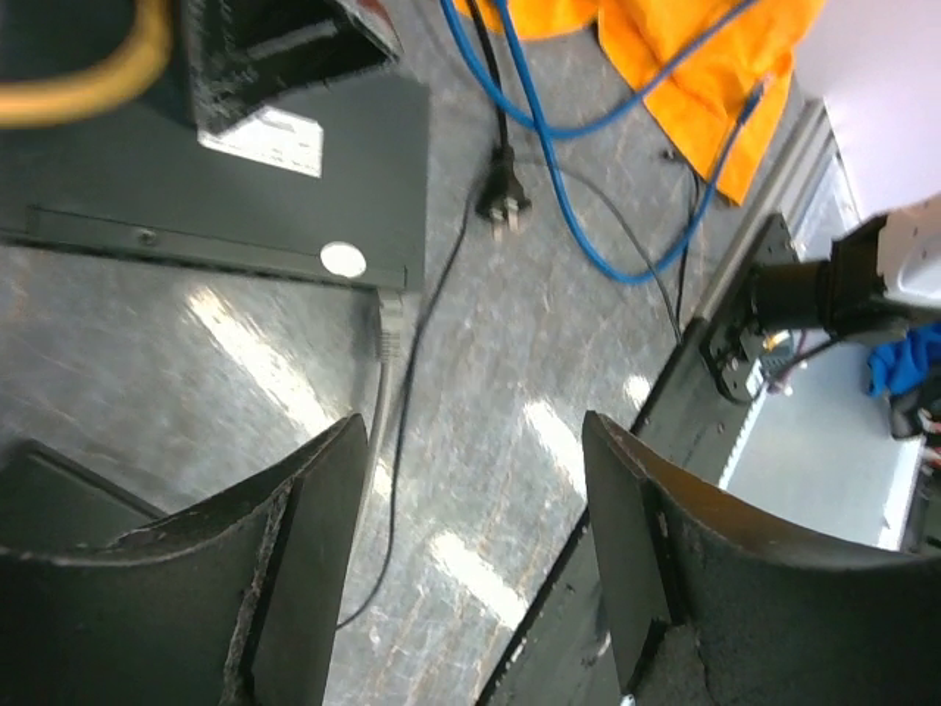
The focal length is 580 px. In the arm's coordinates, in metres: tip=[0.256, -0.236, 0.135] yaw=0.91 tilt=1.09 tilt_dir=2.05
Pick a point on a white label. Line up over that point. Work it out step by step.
White label: pixel (285, 140)
Where the gripper would land: (287, 411)
Error right in the picture ≈ -0.013 m
Error up in the picture ≈ 0.109 m
Picture right, in the arm's axes = (cos(yaw), sin(yaw)) = (cos(0.91), sin(0.91)) = (0.614, 0.790)
Picture up, in the arm's axes = (-sin(yaw), cos(yaw)) = (-0.790, 0.614)
Move = error right * picture right + error up * picture up = -0.013 * (0.614, 0.790) + 0.109 * (-0.790, 0.614) = (-0.094, 0.057) m
Goal = tip + move = (0.256, -0.236) + (-0.094, 0.057) = (0.162, -0.179) m
Distance to move = sqrt((-0.094)^2 + 0.057^2) = 0.110 m
Already lined up (within 0.02 m)? 0.110 >= 0.02, so no
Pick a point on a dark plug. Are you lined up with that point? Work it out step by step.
Dark plug: pixel (505, 205)
Where the gripper would land: (287, 411)
Error right in the picture ≈ 0.111 m
Error up in the picture ≈ 0.109 m
Picture right, in the arm's axes = (cos(yaw), sin(yaw)) = (cos(0.91), sin(0.91)) = (0.614, 0.790)
Picture up, in the arm's axes = (-sin(yaw), cos(yaw)) = (-0.790, 0.614)
Move = error right * picture right + error up * picture up = 0.111 * (0.614, 0.790) + 0.109 * (-0.790, 0.614) = (-0.018, 0.155) m
Goal = tip + move = (0.256, -0.236) + (-0.018, 0.155) = (0.238, -0.081) m
Distance to move = sqrt((-0.018)^2 + 0.155^2) = 0.156 m
Lined up (within 0.02 m)? 0.156 >= 0.02, so no
